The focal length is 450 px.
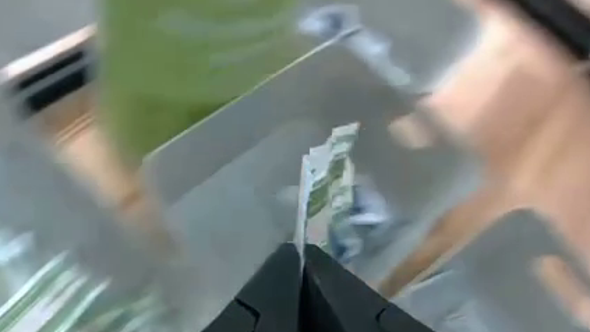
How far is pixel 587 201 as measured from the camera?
46.9cm

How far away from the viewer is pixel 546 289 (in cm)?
32.5

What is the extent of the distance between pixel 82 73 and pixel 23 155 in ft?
0.259

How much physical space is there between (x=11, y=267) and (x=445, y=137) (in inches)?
11.16

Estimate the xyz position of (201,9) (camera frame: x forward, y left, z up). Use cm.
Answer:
(19.8, 4.1, 6.8)

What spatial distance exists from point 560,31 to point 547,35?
15 mm

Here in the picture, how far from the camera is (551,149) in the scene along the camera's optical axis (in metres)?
0.490

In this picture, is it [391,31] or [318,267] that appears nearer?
[318,267]

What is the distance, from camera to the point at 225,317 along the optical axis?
6.8 cm

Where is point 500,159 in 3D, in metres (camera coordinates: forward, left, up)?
(0.453, -0.196, 0.005)

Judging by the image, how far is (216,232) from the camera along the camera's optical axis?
0.306 metres

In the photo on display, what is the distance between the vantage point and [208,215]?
310mm

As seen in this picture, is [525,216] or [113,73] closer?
[113,73]

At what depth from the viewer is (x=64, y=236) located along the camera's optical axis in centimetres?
26.6

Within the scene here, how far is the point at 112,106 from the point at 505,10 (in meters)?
0.520

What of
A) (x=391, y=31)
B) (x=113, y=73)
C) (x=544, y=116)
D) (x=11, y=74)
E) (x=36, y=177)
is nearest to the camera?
(x=113, y=73)

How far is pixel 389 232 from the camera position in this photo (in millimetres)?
348

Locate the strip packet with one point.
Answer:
(307, 236)
